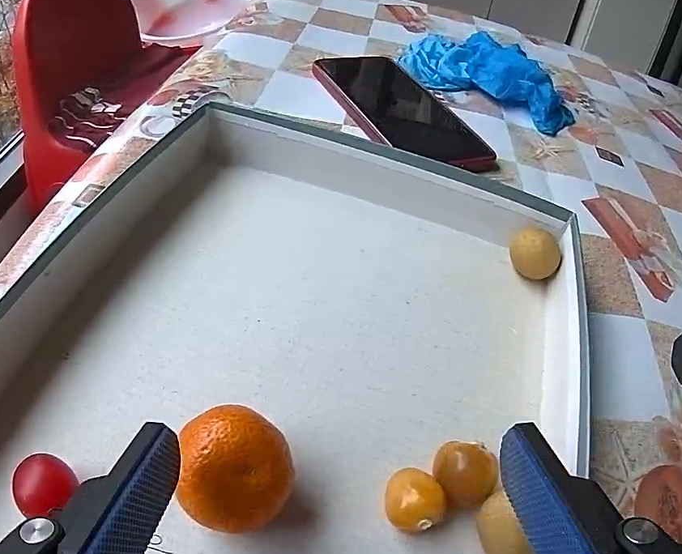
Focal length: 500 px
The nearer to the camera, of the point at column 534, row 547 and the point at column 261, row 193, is the point at column 534, row 547.
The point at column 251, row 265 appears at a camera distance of 22.5 centimetres.
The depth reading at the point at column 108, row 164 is 26.1 centimetres.
